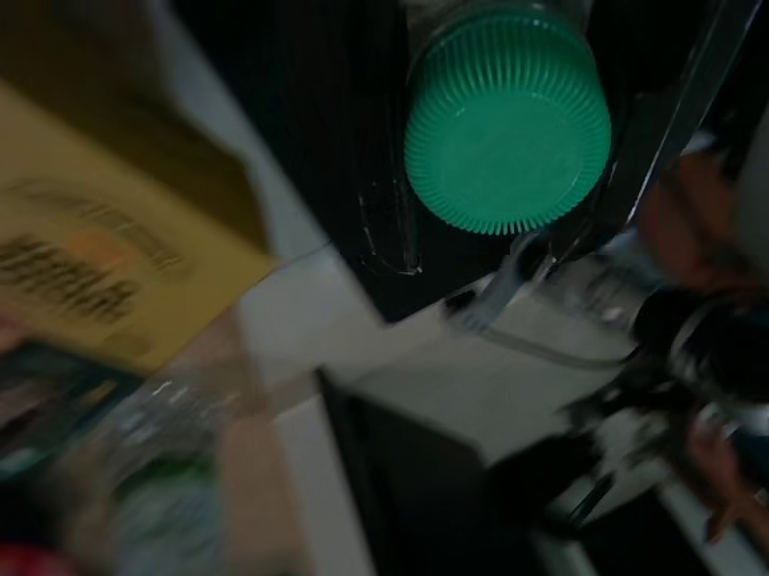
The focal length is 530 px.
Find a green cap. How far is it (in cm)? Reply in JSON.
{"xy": [508, 118], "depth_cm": 6.4}
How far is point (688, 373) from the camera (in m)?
0.38
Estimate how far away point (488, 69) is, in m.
0.06
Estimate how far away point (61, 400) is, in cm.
18.1
